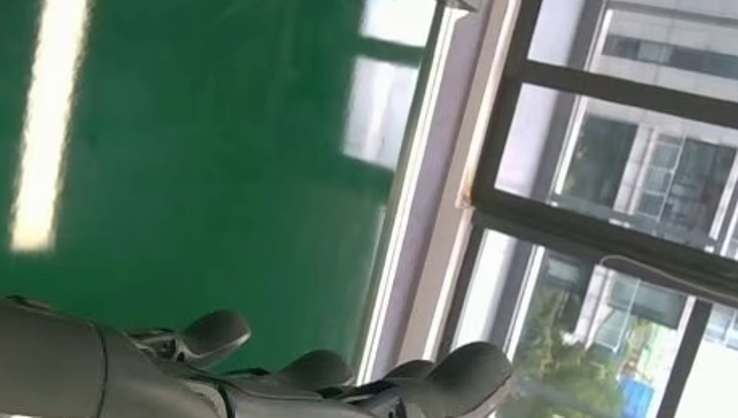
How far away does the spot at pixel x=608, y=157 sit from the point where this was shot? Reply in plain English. Estimated at 8.4 feet.
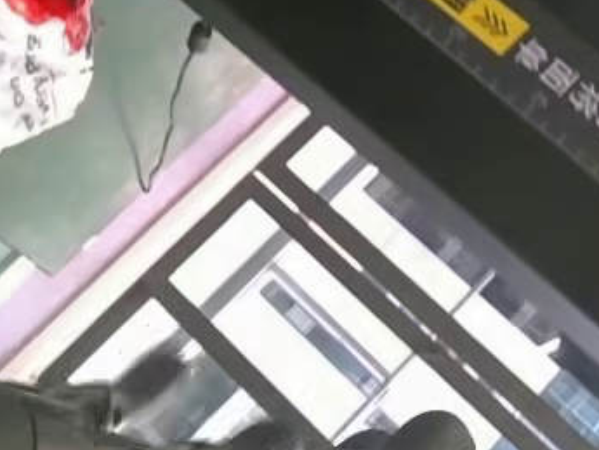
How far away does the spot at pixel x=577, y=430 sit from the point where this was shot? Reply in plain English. Estimated at 8.2 feet.
